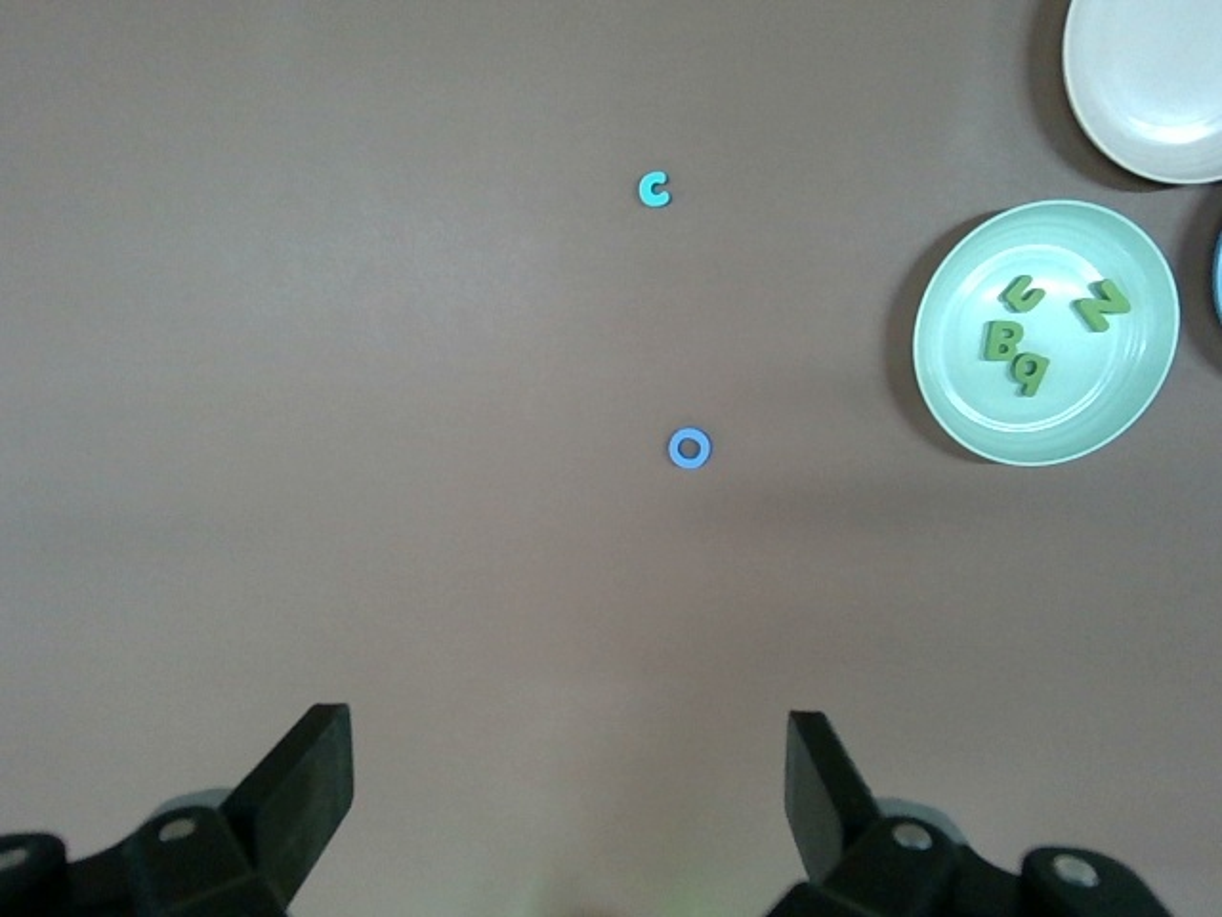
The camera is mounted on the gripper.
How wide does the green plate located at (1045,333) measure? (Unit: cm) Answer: Around 20.0 cm.
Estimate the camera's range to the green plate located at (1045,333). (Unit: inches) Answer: Around 22.6 in.
